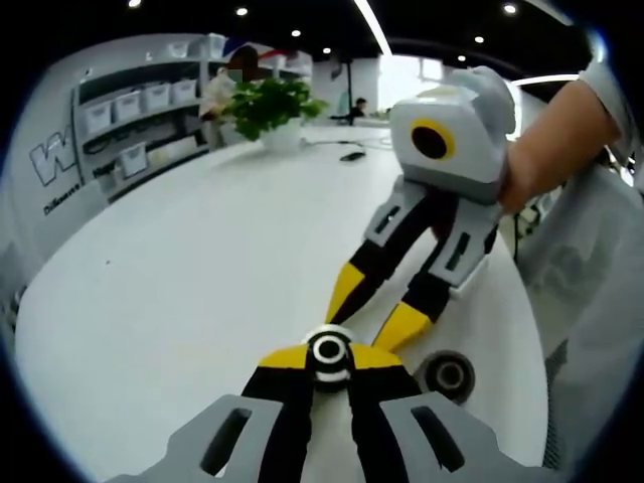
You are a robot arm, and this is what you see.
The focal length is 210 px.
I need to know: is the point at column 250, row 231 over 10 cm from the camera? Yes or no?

Yes

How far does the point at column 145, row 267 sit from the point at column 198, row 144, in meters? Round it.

2.56 m

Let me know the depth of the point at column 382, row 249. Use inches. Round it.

6 in

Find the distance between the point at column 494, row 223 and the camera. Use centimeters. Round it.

10 cm

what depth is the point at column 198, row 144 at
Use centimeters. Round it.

202 cm

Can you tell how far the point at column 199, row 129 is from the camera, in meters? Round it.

2.03 m

